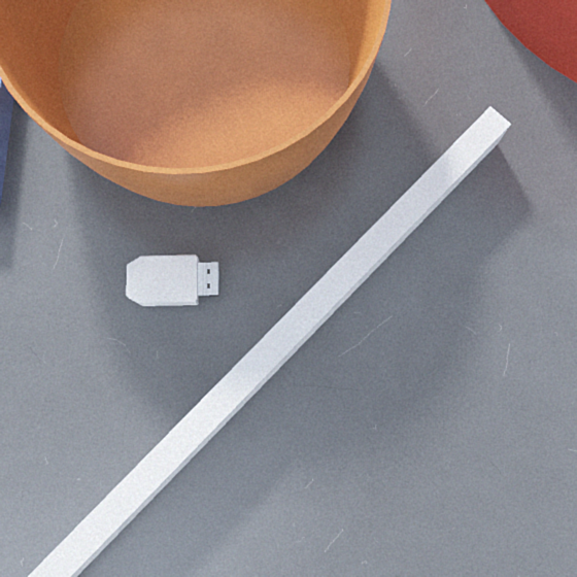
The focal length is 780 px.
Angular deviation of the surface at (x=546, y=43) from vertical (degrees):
0°
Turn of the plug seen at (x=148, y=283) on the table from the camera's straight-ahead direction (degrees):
90°
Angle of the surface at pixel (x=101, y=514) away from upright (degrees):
90°
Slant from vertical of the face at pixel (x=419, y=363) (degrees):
90°
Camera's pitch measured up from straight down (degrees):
12°
